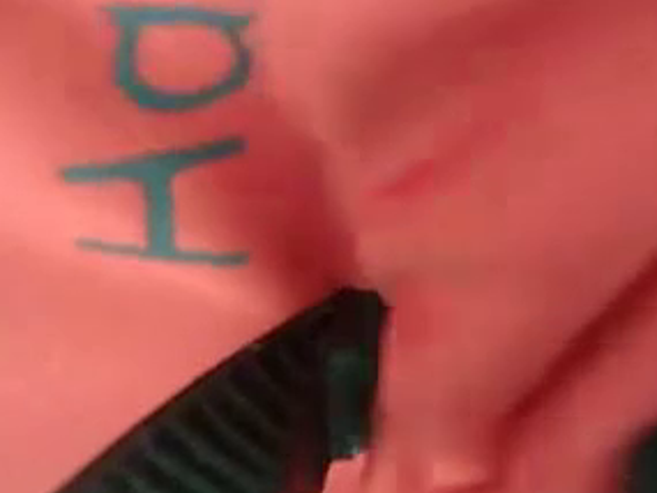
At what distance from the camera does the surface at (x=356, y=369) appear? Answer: 12.0 cm
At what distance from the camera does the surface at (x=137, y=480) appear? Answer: 10.1 cm
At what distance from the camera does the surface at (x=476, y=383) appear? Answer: 12.1 cm
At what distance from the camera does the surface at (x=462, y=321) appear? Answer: 11.8 cm
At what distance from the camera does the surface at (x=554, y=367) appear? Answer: 11.7 cm
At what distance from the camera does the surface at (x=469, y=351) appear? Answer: 11.9 cm
